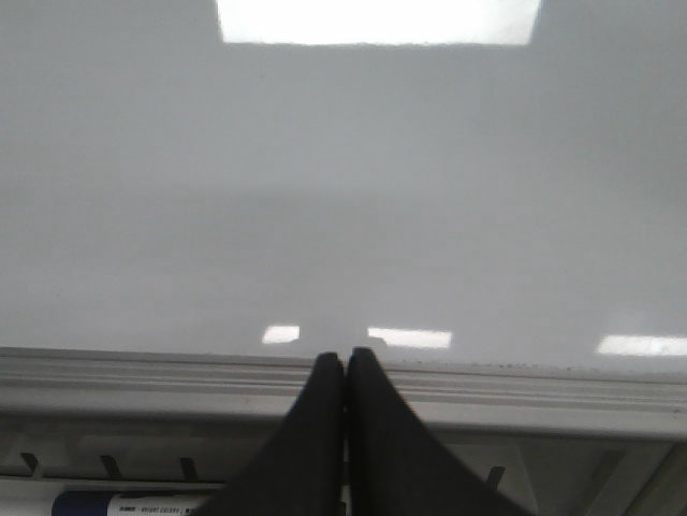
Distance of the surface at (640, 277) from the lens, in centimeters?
18.9 cm
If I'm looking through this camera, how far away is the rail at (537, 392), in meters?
0.174 m
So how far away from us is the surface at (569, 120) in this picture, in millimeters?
189 mm
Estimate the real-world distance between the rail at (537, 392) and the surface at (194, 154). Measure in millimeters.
141 mm
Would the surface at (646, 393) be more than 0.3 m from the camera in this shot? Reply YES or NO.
NO
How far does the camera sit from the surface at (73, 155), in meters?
0.180 m
